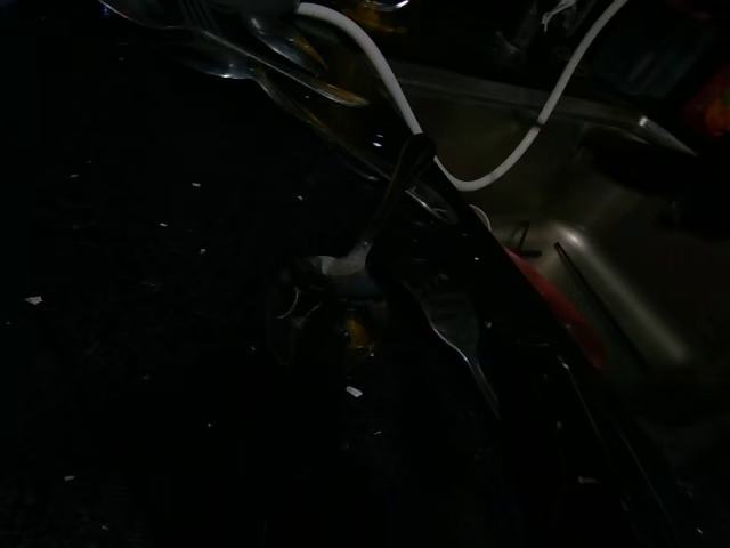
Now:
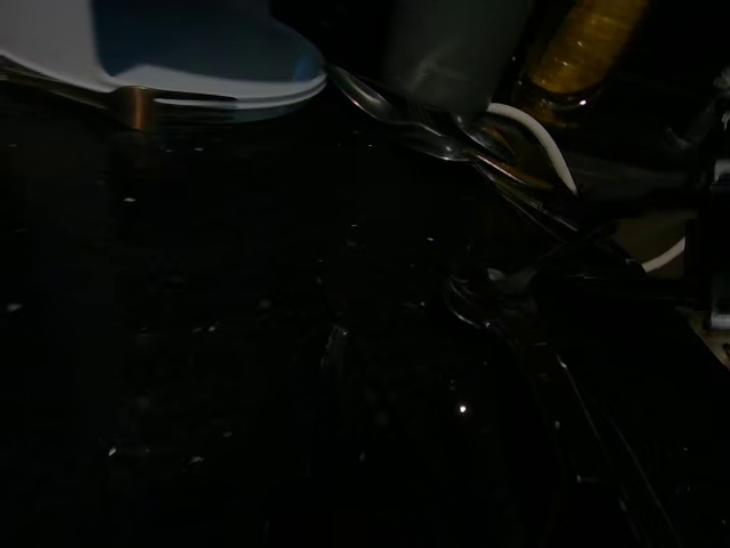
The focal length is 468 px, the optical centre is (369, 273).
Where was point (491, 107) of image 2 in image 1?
[301, 8]
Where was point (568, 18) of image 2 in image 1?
out of view
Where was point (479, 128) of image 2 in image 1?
[284, 36]
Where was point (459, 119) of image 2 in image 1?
[254, 23]
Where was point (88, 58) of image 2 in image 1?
out of view
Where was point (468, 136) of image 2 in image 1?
[267, 46]
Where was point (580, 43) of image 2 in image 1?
out of view
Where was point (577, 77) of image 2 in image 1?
out of view
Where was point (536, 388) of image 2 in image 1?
on the gripper
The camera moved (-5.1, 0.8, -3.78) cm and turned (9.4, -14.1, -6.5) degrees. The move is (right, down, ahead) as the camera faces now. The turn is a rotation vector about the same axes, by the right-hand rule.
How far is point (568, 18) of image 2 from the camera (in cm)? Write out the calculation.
Match in image 1: out of view, so can't triangulate
Depth ≈ 42.0 cm
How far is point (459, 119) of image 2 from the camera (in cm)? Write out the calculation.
Match in image 1: (254, 23)
Lens distortion: small
With the camera's turn undone = (254, 23) rotated by (-9.4, 14.1, 6.5) degrees = (397, 115)
Parallax in x = 397 - 459 = -62 px
Pixels from centre = 397 - 369 = 28 px
Depth = (focal length × move right - pixels from centre × move ahead) / parallax = (468 × (-5.1) - 28 × (-3.78)) / (-62) = (-2386.8 - (-105.84)) / (-62) = -2280.96 / (-62) = 36.8 cm
